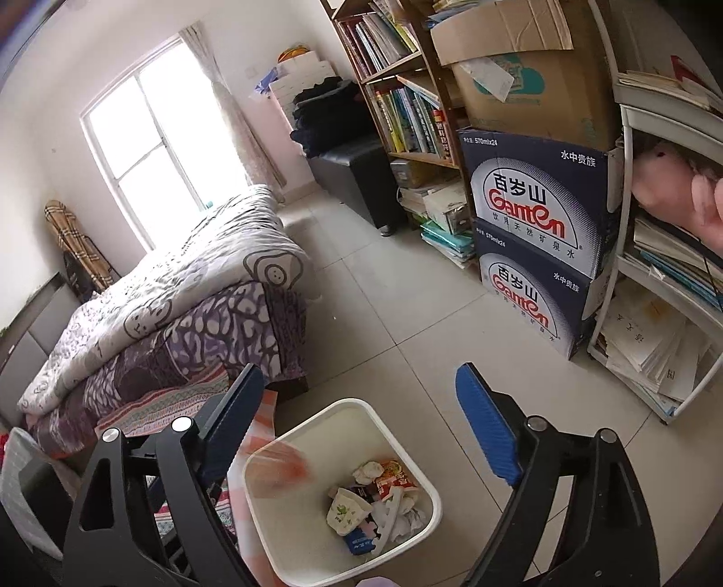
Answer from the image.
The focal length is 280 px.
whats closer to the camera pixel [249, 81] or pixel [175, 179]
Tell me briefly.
Going with pixel [249, 81].
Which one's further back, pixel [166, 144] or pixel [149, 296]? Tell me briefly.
Pixel [166, 144].
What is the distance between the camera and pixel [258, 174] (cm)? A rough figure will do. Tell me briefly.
Roughly 208 cm from the viewpoint.
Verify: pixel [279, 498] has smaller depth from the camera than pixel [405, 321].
Yep.
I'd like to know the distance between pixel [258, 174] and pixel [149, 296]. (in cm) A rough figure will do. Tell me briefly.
Around 178 cm, point to point.
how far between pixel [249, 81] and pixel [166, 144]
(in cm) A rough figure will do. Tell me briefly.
94 cm
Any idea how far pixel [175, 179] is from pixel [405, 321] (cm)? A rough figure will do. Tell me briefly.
It's about 248 cm.
